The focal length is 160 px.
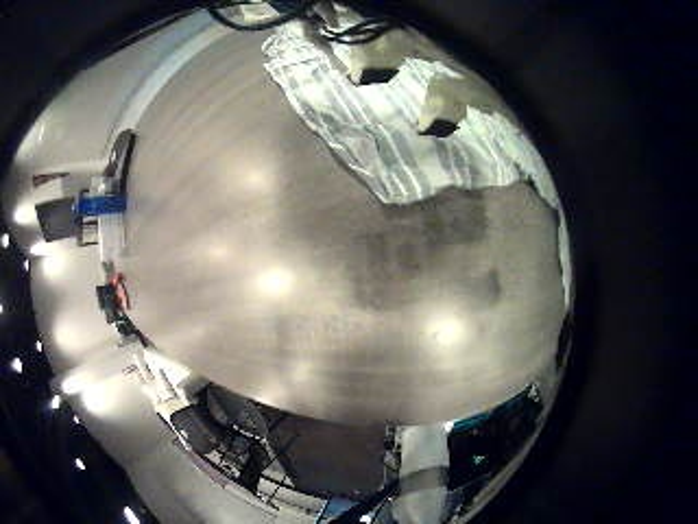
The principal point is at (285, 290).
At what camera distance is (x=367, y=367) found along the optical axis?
0.153m

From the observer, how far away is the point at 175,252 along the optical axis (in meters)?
0.274

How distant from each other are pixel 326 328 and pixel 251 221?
14.6 cm

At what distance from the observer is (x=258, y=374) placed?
23.6cm

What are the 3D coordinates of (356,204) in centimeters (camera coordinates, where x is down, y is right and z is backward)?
(-7.6, 6.4, -12.6)

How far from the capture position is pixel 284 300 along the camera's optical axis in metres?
0.183

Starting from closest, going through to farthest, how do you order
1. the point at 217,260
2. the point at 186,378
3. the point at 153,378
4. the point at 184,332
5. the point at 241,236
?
the point at 241,236
the point at 217,260
the point at 184,332
the point at 186,378
the point at 153,378

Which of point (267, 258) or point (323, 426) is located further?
point (323, 426)

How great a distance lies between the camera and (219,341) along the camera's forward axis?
0.864 feet

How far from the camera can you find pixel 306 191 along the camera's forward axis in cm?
14.3

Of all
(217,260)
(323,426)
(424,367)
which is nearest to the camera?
(424,367)

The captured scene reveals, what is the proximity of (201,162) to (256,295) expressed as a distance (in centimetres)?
23.0

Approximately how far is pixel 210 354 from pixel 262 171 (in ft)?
1.038

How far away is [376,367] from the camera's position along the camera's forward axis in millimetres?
149

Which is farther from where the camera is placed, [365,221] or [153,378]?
[153,378]

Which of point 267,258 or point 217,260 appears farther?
point 217,260

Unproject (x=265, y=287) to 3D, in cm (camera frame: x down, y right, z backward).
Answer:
(-0.4, -2.2, -19.1)

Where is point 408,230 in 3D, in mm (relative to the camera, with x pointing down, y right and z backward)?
(-50, 104, -110)

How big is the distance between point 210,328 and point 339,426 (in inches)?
62.72

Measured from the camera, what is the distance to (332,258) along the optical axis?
148 millimetres

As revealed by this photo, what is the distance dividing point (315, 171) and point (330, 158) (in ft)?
0.065

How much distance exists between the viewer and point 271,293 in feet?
0.621

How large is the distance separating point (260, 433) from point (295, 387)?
1.178 meters
